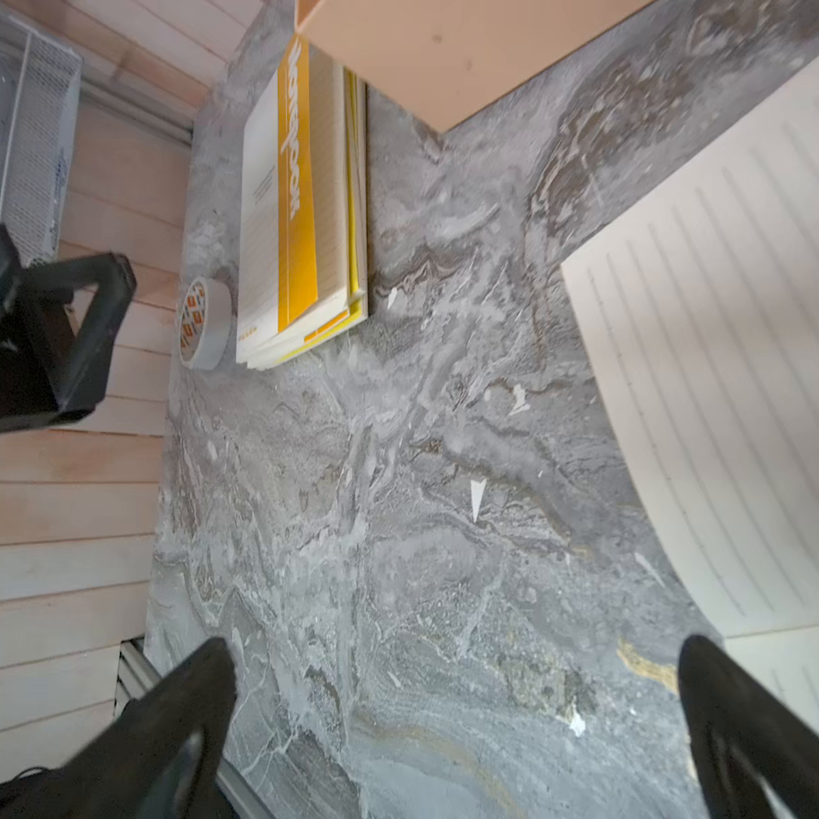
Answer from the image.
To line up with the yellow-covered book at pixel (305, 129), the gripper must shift left.
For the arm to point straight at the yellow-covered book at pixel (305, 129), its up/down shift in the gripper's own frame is 10.5 cm up.
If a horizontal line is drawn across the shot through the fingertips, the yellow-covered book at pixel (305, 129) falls above it.
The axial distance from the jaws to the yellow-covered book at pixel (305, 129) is 30.5 cm.
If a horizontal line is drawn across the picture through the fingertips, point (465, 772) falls below it.
